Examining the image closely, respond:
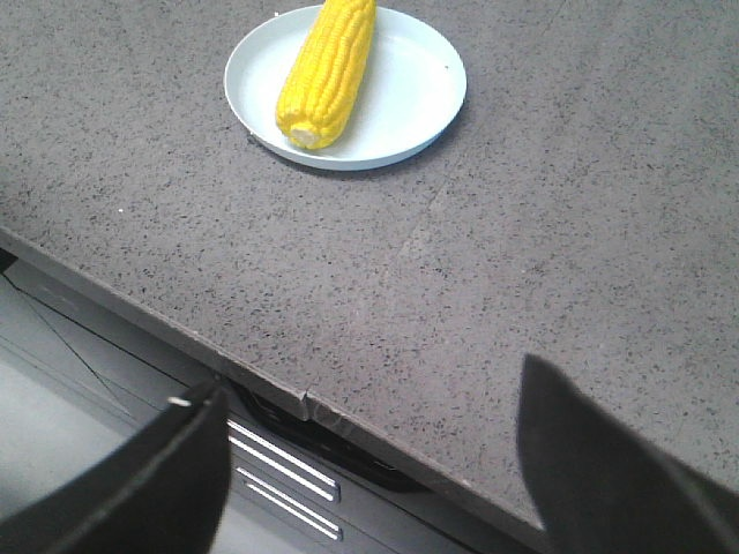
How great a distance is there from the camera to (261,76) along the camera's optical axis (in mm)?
457

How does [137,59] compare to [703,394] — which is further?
[137,59]

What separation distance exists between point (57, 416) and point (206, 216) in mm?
957

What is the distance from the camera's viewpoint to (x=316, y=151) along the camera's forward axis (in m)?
0.414

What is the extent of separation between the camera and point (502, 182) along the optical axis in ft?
1.340

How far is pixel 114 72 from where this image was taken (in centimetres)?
46.2

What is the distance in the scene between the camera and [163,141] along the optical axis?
1.382 feet

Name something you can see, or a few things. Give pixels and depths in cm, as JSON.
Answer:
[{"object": "plate", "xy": [410, 99], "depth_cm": 45.1}, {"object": "corn", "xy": [326, 68], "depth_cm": 39.6}]

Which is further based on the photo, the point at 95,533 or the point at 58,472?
the point at 58,472

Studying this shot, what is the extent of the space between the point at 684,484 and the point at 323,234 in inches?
12.41

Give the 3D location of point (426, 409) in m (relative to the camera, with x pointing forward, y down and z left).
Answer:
(0.312, 0.080, -0.033)

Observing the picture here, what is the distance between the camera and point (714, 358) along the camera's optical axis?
13.20 inches

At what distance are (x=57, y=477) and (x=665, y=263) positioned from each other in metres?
1.112

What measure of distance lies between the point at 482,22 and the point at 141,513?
527 mm

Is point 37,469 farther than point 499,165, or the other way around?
point 37,469

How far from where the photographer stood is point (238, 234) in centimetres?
37.5

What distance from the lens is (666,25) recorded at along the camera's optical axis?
1.716ft

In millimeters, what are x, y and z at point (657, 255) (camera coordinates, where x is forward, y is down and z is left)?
(376, -5, -191)
